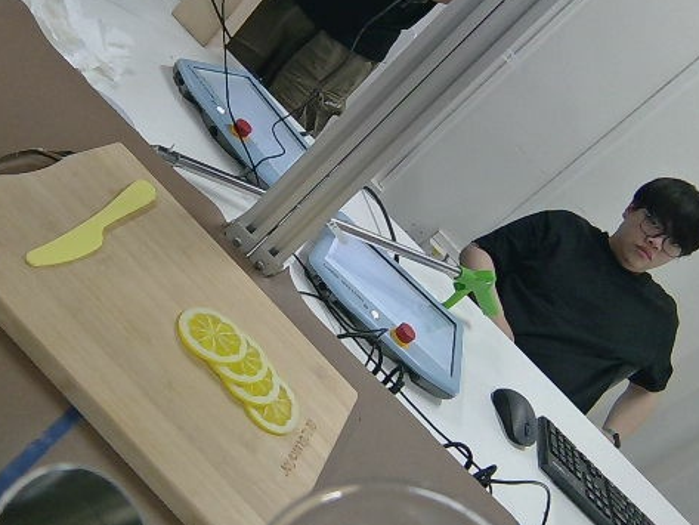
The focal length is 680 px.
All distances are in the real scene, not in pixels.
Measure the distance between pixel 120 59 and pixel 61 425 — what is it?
711 millimetres

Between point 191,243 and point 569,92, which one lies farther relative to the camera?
point 569,92

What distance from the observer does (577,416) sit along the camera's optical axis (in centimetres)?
141.3

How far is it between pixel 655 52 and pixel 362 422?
2.101m

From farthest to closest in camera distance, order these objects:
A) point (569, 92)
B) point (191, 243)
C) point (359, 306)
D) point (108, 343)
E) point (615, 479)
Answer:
point (569, 92)
point (615, 479)
point (359, 306)
point (191, 243)
point (108, 343)

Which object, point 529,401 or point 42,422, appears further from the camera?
point 529,401

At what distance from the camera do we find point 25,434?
39.6cm

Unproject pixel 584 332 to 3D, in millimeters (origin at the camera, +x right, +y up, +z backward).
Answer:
(602, -177, -1799)

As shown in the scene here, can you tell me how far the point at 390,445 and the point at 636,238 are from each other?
1367mm

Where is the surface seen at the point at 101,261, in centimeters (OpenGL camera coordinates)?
(-18.8, 0.1, -51.0)

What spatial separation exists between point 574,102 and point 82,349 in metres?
2.272

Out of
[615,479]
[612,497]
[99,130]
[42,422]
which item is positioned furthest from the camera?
[615,479]

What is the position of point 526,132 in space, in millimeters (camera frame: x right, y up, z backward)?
(640, 471, -2482)

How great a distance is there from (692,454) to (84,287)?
2.417 m

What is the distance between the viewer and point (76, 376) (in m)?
0.427

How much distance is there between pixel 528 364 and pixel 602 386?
55.5cm

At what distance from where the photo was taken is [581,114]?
2417mm

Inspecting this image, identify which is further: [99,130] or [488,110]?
[488,110]

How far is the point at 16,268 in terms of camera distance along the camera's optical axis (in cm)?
44.5

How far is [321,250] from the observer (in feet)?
3.300

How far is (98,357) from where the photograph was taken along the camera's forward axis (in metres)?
0.449

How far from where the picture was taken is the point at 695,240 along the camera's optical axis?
1812 mm

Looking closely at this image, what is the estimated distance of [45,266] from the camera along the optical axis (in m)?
0.464
